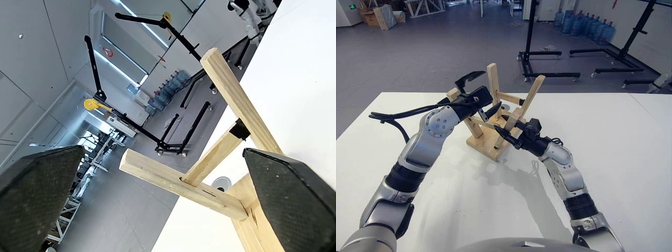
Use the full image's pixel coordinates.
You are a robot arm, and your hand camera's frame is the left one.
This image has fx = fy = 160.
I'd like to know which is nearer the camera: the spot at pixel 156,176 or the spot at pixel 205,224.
spot at pixel 156,176
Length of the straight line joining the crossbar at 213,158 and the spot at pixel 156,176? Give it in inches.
3.3
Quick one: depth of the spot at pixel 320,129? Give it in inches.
10.7
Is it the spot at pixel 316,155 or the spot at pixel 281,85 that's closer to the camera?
spot at pixel 316,155
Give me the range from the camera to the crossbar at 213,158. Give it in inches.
8.9
